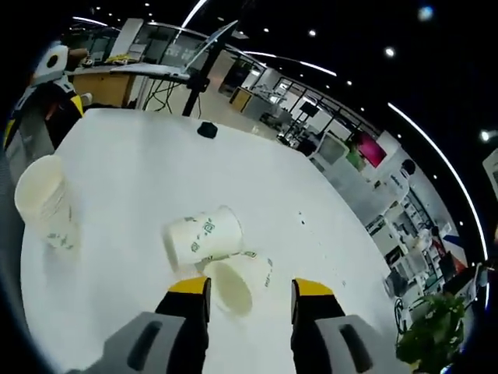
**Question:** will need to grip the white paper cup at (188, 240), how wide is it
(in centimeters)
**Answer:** 5.0

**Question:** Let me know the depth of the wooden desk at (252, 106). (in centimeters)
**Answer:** 421.1

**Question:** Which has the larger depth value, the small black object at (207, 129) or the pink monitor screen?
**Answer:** pink monitor screen

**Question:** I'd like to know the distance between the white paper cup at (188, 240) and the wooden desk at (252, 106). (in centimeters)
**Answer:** 492.3

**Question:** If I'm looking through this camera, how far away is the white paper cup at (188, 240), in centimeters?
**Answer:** 16.6

